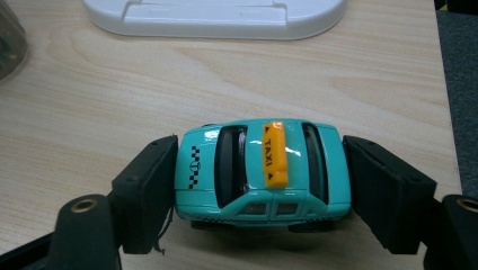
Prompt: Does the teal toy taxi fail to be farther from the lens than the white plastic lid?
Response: Yes.

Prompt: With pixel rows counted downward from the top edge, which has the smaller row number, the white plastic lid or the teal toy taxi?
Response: The white plastic lid.

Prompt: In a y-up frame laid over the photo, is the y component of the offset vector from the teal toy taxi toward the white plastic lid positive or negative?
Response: Positive.

